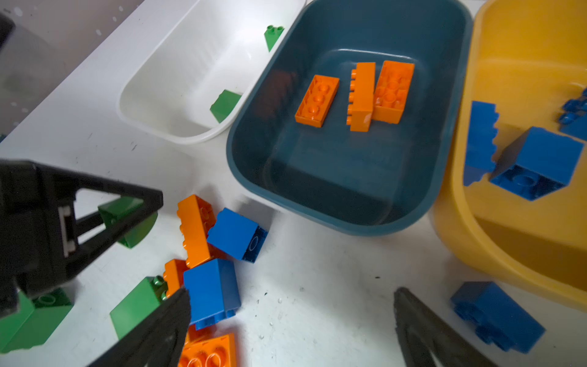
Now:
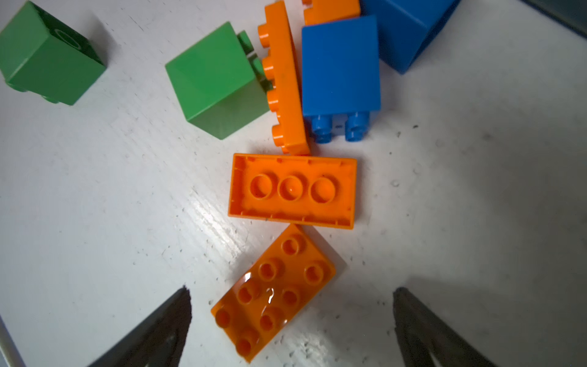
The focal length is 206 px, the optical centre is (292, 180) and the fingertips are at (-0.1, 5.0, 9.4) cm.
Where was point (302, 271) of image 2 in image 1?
out of view
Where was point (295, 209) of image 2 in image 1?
out of view
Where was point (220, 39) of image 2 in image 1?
[140, 289]
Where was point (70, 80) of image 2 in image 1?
[44, 328]
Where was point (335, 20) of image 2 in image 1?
[200, 264]
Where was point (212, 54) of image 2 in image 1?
[136, 298]
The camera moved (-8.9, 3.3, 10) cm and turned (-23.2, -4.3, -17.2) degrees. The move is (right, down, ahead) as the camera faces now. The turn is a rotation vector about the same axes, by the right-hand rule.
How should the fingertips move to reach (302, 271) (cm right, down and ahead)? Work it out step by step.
Match in image 1: out of view, so can't triangulate
Estimated depth ≈ 10.3 cm
Right of the camera ≈ 0.5 cm
Down from the camera ≈ 4.3 cm
Offset = (right, down, depth) - fingertips = (0.5, 4.3, 10.3) - (-0.1, 5.0, 9.4) = (0.6, -0.7, 0.9) cm
Between the fingers? maybe
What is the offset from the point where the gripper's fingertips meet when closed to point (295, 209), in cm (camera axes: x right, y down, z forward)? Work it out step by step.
Match in image 1: out of view, so can't triangulate
Estimated depth ≈ 10.7 cm
Right of the camera = (x - centre x) * depth / focal length = (295 - 292) * 10.7 / 206 = 0.2 cm
Down from the camera = (y - centre y) * depth / focal length = (209 - 180) * 10.7 / 206 = 1.5 cm
Offset = (right, down, depth) - fingertips = (0.2, 1.5, 10.7) - (-0.1, 5.0, 9.4) = (0.3, -3.5, 1.3) cm
Between the fingers? no
